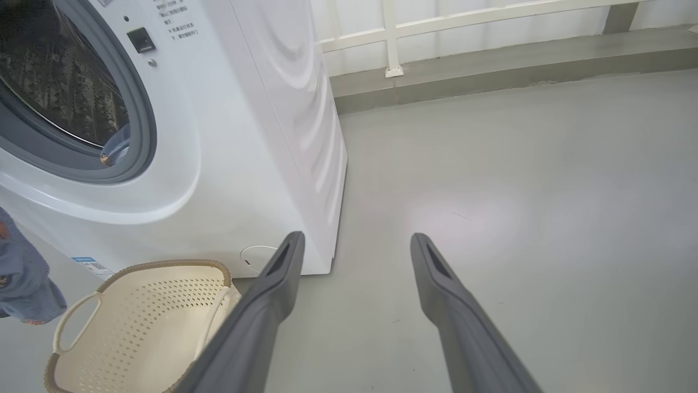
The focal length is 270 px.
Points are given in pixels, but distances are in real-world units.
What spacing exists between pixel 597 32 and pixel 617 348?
1.219 metres

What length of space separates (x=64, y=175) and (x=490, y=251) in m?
0.740

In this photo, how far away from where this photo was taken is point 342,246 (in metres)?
0.569

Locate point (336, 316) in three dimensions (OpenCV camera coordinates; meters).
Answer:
(-0.019, 0.212, 0.462)

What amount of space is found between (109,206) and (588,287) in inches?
31.30

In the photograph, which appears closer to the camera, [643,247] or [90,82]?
[643,247]

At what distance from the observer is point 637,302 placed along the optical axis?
1.169 feet

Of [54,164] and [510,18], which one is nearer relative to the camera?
[54,164]

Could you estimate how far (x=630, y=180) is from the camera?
506 millimetres

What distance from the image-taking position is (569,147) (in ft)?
2.034

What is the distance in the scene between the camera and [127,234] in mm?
474

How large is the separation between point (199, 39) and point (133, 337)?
1.867 feet

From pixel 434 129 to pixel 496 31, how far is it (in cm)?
59.5

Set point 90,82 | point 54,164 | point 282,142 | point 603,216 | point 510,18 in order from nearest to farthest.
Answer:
point 282,142
point 54,164
point 603,216
point 90,82
point 510,18

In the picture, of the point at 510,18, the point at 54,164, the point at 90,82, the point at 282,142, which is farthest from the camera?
the point at 510,18

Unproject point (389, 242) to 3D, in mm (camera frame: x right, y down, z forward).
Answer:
(86, 98, 549)

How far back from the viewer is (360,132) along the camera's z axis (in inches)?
35.73

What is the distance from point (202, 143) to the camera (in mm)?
323

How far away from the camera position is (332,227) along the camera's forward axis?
1.825ft

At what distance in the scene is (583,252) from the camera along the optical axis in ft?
1.410

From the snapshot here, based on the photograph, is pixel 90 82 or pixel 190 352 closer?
pixel 190 352

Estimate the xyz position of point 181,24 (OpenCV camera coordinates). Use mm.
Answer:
(-150, -155, 234)

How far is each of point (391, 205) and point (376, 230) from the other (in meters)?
0.079
